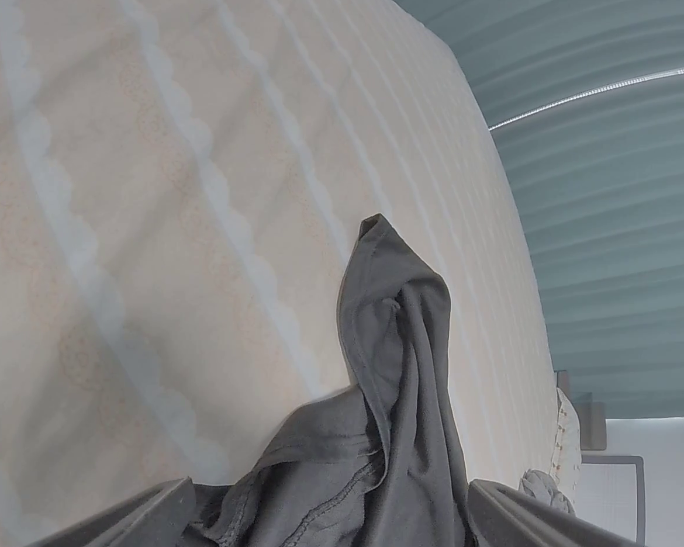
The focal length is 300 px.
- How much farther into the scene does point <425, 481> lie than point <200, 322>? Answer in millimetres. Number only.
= 80
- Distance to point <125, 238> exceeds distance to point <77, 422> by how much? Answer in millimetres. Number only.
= 34
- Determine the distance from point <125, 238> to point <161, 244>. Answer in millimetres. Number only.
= 16
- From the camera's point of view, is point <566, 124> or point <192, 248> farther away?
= point <566, 124>
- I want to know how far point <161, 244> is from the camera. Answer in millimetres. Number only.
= 125
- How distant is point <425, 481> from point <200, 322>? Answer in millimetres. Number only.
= 218
